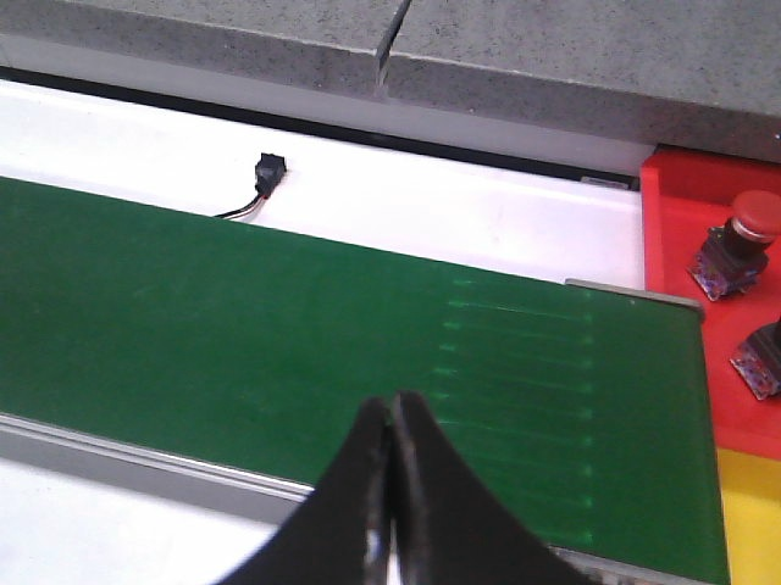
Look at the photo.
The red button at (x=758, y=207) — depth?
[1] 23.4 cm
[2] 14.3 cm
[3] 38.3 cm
[3]
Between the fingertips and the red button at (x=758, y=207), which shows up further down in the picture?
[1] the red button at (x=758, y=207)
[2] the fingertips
[2]
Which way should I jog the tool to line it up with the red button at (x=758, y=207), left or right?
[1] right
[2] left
[1]
